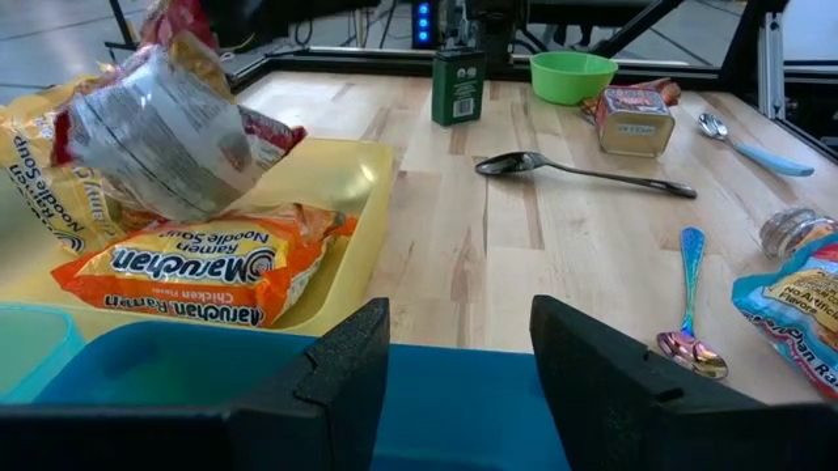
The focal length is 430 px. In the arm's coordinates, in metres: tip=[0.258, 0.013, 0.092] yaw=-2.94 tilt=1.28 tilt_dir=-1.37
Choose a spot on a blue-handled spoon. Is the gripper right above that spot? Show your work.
Blue-handled spoon: pixel (678, 344)
Where the gripper would land: below the picture
Error right in the picture ≈ 0.137 m
Error up in the picture ≈ 0.081 m
Picture right, in the arm's axes = (cos(yaw), sin(yaw)) = (cos(-2.94), sin(-2.94)) = (-0.980, -0.200)
Picture up, in the arm's axes = (-sin(yaw), cos(yaw)) = (0.200, -0.980)
Move = error right × picture right + error up × picture up = 0.137 × (-0.980, -0.200) + 0.081 × (0.200, -0.980) = (-0.118, -0.107) m
New position = tip + move = (0.258, 0.013) + (-0.118, -0.107) = (0.140, -0.094) m
Length of the move = √((-0.118)² + (-0.107)²) = 0.159 m
Lined up (within 0.02 m)? 0.159 ≥ 0.02, so no
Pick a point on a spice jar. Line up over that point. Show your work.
Spice jar: pixel (795, 226)
Where the gripper would land: below the picture
Error right in the picture ≈ 0.252 m
Error up in the picture ≈ 0.167 m
Picture right, in the arm's axes = (cos(yaw), sin(yaw)) = (cos(-2.94), sin(-2.94)) = (-0.980, -0.200)
Picture up, in the arm's axes = (-sin(yaw), cos(yaw)) = (0.200, -0.980)
Move = error right × picture right + error up × picture up = 0.252 × (-0.980, -0.200) + 0.167 × (0.200, -0.980) = (-0.214, -0.214) m
New position = tip + move = (0.258, 0.013) + (-0.214, -0.214) = (0.044, -0.201) m
Length of the move = √((-0.214)² + (-0.214)²) = 0.303 m
Already lined up (within 0.02 m)? 0.303 ≥ 0.02, so no
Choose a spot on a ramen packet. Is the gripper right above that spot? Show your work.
Ramen packet: pixel (223, 270)
Where the gripper would land: below the picture
Error right in the picture ≈ -0.120 m
Error up in the picture ≈ 0.099 m
Picture right, in the arm's axes = (cos(yaw), sin(yaw)) = (cos(-2.94), sin(-2.94)) = (-0.980, -0.200)
Picture up, in the arm's axes = (-sin(yaw), cos(yaw)) = (0.200, -0.980)
Move = error right × picture right + error up × picture up = -0.120 × (-0.980, -0.200) + 0.099 × (0.200, -0.980) = (0.137, -0.073) m
New position = tip + move = (0.258, 0.013) + (0.137, -0.073) = (0.395, -0.060) m
Length of the move = √(0.137² + (-0.073)²) = 0.155 m
Lined up (within 0.02 m)? 0.155 ≥ 0.02, so no
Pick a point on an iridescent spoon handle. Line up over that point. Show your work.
Iridescent spoon handle: pixel (690, 234)
Where the gripper would land: below the picture
Error right in the picture ≈ 0.203 m
Error up in the picture ≈ 0.196 m
Picture right, in the arm's axes = (cos(yaw), sin(yaw)) = (cos(-2.94), sin(-2.94)) = (-0.980, -0.200)
Picture up, in the arm's axes = (-sin(yaw), cos(yaw)) = (0.200, -0.980)
Move = error right × picture right + error up × picture up = 0.203 × (-0.980, -0.200) + 0.196 × (0.200, -0.980) = (-0.160, -0.233) m
New position = tip + move = (0.258, 0.013) + (-0.160, -0.233) = (0.098, -0.220) m
Length of the move = √((-0.160)² + (-0.233)²) = 0.283 m
Already lined up (within 0.02 m)? 0.283 ≥ 0.02, so no
